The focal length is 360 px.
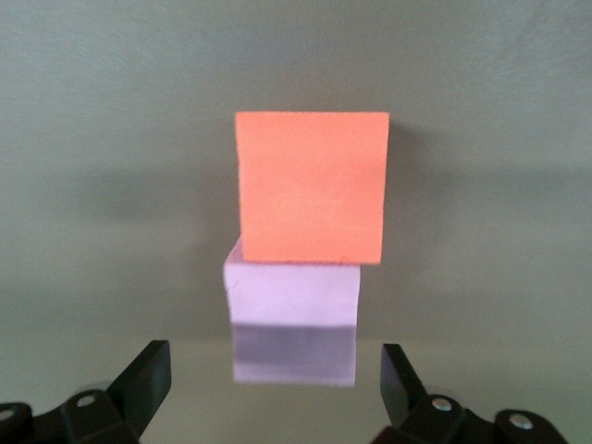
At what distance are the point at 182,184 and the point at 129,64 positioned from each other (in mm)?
68

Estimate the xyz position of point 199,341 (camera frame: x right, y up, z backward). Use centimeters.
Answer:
(-6.6, -7.7, -23.7)

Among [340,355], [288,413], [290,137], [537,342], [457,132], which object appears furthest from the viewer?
[288,413]

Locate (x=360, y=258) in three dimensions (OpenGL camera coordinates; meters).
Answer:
(0.025, -0.013, -0.147)

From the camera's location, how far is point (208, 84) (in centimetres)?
18.7

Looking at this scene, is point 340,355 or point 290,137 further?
point 340,355

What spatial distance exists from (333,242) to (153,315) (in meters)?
0.15

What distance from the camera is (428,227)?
20.5cm

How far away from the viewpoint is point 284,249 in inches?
5.80

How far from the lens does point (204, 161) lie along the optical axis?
200 mm

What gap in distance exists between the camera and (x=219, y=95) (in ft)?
0.62

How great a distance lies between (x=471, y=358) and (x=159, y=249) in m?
0.21

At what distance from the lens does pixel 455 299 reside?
21.8cm

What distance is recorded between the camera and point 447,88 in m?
0.18

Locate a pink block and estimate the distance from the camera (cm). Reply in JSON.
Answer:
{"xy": [291, 318], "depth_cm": 15.9}

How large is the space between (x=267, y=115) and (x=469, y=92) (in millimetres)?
114

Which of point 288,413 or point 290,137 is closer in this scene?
point 290,137

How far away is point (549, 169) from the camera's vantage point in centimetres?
19.1
